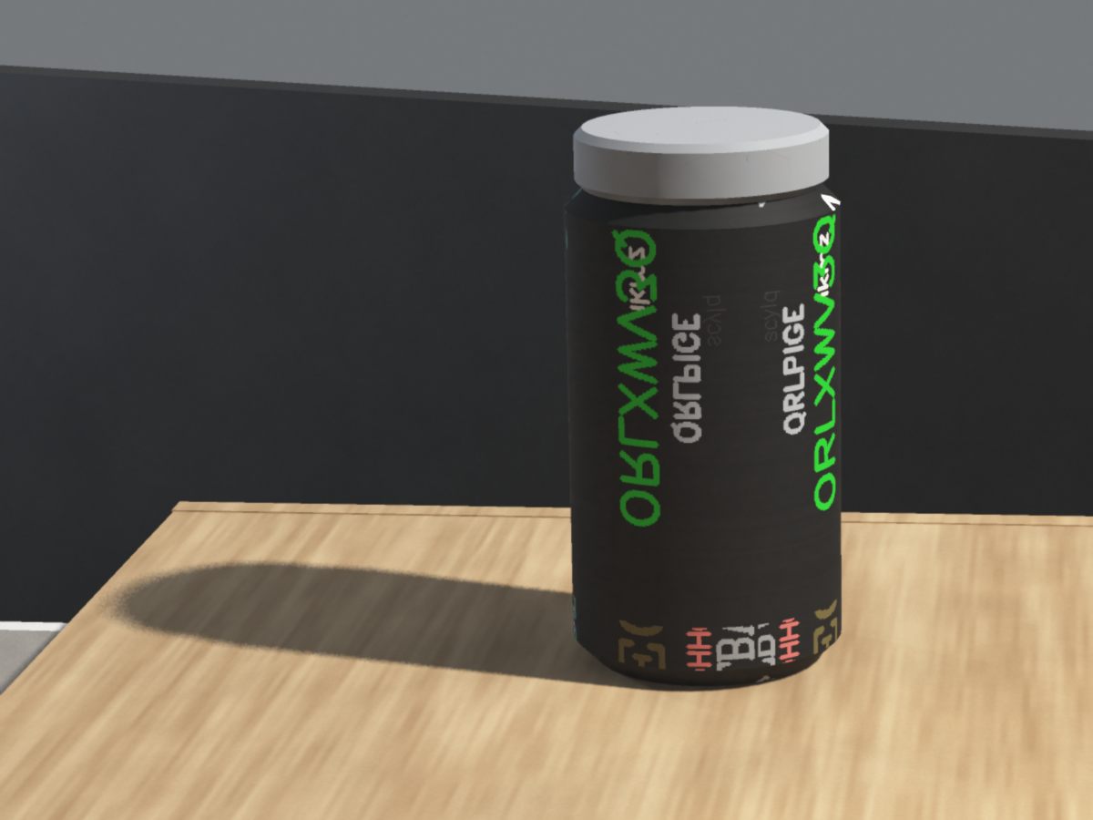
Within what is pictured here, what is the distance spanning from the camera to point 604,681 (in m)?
0.87

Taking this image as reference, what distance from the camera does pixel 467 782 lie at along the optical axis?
0.80 metres

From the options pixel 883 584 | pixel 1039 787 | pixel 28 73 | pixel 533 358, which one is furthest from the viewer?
pixel 28 73

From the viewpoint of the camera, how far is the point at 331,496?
1.51 meters

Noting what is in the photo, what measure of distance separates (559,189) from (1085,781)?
65.8cm

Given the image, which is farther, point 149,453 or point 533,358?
point 149,453

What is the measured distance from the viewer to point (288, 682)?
2.881 feet

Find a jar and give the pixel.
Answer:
[704, 394]

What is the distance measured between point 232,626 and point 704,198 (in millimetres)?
188

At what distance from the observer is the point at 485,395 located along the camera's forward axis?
1.46m

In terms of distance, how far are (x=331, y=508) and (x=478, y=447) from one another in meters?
0.43

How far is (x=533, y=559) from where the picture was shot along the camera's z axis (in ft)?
3.22

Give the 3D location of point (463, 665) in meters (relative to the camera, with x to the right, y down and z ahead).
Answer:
(-0.021, 0.066, 0.889)

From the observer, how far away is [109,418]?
1559mm

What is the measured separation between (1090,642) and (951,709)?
0.07 m

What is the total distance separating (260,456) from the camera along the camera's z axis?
152.2 cm

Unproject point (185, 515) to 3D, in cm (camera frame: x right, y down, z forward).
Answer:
(-10.8, 3.2, 103.7)

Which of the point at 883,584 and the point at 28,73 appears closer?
the point at 883,584
